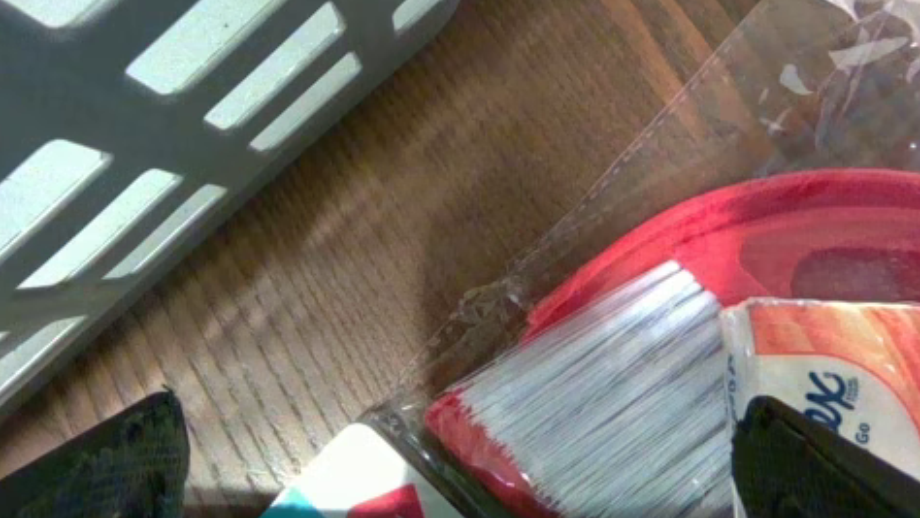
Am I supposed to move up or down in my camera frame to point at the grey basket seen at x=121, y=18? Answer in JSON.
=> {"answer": "up"}
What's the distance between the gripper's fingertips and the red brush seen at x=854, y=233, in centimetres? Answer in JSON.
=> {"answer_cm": 11.8}
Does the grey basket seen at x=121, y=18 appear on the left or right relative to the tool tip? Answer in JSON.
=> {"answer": "left"}
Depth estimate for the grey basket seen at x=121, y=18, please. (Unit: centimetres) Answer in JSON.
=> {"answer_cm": 6.4}
